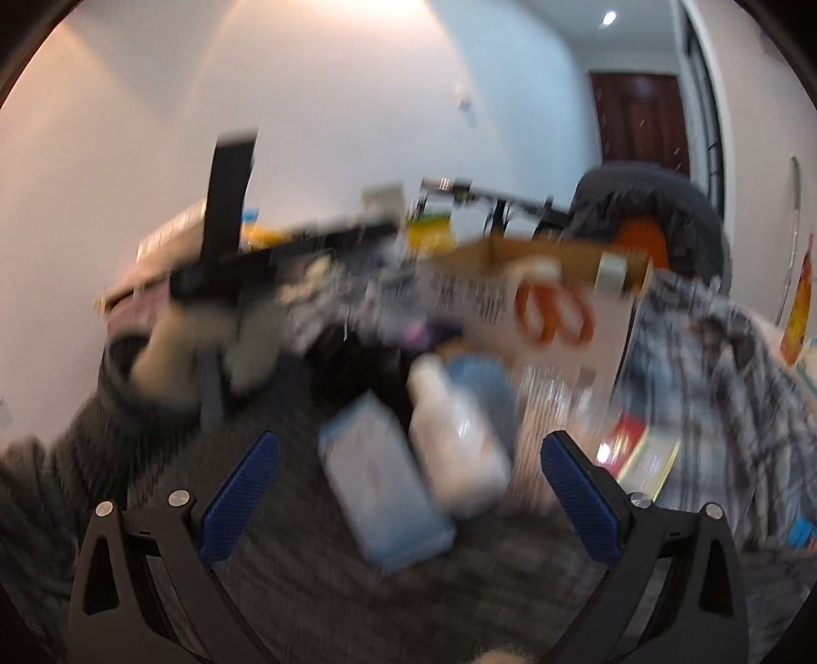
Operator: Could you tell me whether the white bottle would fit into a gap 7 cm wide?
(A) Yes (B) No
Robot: A
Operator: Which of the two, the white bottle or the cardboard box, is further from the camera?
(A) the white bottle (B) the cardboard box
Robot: B
